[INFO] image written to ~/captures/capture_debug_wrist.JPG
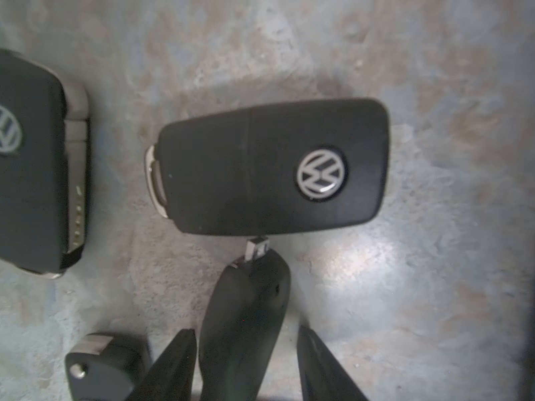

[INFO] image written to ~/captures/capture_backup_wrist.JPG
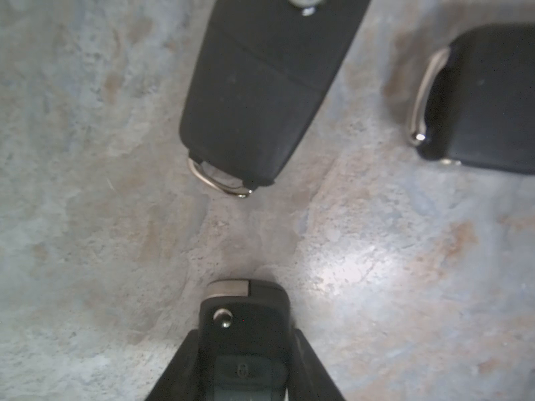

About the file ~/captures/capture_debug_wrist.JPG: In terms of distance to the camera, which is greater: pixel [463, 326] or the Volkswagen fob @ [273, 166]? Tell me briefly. From the camera's viewpoint, the farther of pixel [463, 326] and the Volkswagen fob @ [273, 166] is pixel [463, 326].
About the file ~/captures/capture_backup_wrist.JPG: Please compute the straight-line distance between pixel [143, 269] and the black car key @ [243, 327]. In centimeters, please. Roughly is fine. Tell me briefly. The distance separating pixel [143, 269] and the black car key @ [243, 327] is roughly 4 centimetres.
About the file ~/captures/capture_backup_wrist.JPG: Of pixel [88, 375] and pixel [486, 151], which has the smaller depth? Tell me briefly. Of pixel [88, 375] and pixel [486, 151], the lower depth value goes to pixel [486, 151].
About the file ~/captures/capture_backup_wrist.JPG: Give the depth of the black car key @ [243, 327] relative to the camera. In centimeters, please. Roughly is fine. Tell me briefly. The range from the camera to the black car key @ [243, 327] is 7 centimetres.
